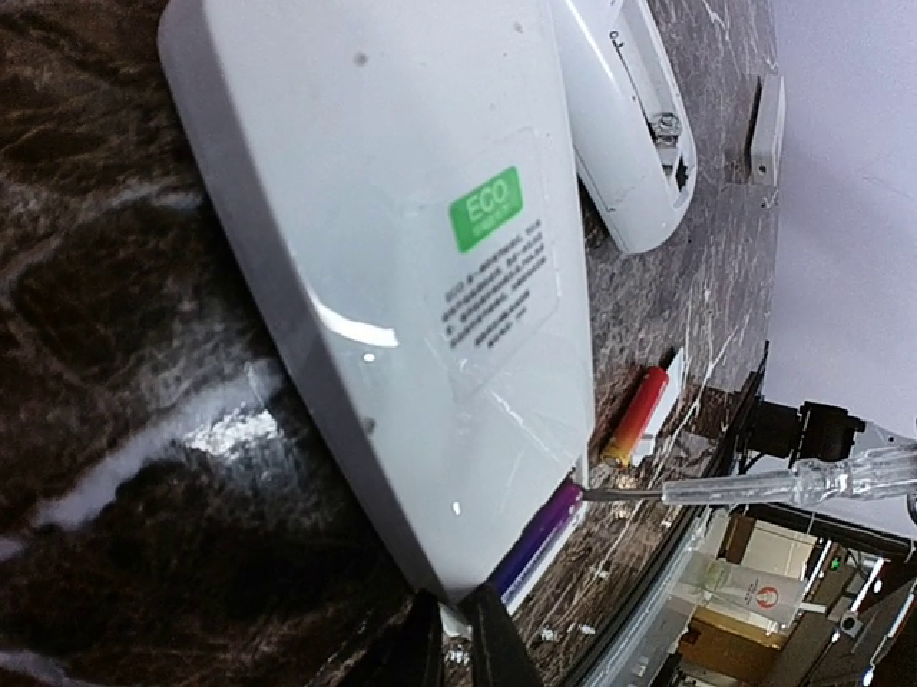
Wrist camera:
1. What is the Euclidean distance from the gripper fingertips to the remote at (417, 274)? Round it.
About 7 centimeters.
